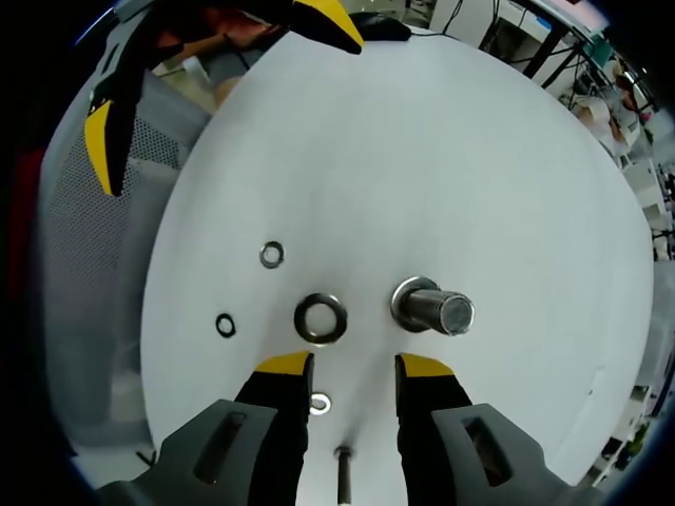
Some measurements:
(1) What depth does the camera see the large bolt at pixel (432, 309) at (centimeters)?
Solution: about 9 centimeters
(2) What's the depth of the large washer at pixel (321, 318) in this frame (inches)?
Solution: about 6 inches
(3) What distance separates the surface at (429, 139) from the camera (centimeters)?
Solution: about 16 centimeters
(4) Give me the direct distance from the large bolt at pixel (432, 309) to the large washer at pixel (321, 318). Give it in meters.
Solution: about 0.08 meters
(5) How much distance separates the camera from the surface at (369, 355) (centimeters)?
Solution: about 14 centimeters
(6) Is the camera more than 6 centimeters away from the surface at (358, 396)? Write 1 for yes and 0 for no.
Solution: 1
